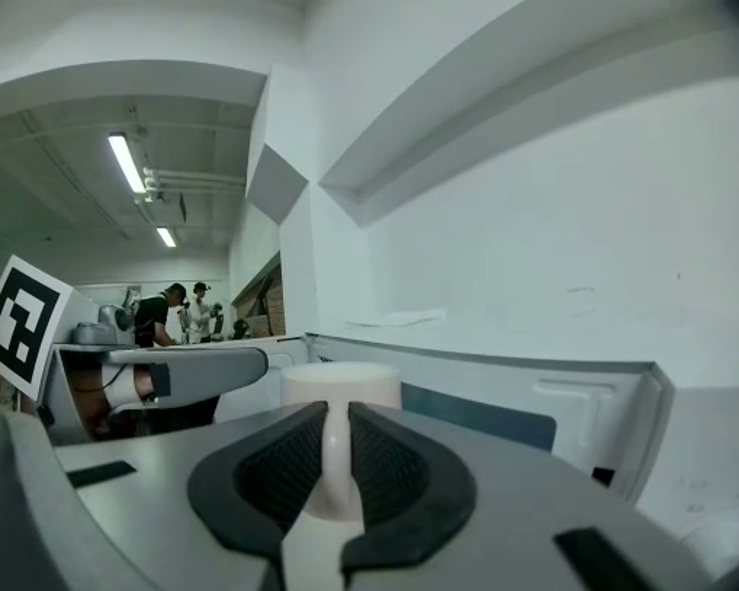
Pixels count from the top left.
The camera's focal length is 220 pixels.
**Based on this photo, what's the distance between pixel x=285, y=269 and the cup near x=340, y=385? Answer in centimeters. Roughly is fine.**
89

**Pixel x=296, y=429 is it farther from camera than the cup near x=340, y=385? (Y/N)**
N

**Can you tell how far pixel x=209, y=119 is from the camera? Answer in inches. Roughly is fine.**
62

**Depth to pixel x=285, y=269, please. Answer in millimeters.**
910

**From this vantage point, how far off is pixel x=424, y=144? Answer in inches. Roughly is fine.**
21

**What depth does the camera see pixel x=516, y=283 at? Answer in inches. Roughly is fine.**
16

